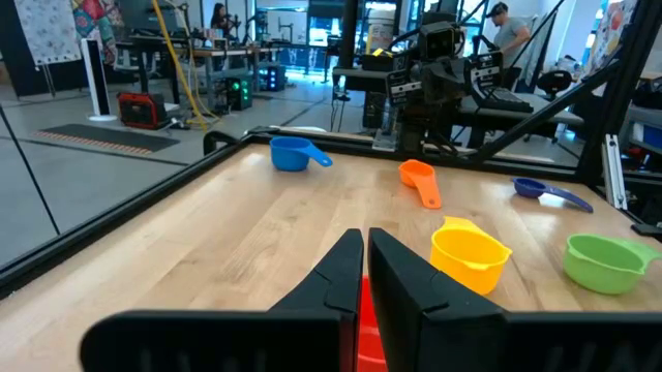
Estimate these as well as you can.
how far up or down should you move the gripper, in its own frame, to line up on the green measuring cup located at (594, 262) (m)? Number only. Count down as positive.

0.138

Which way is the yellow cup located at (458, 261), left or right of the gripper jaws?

right

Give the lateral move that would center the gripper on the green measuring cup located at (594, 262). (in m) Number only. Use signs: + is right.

0.266

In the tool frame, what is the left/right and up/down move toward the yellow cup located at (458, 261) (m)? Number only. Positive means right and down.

[0.113, 0.126]

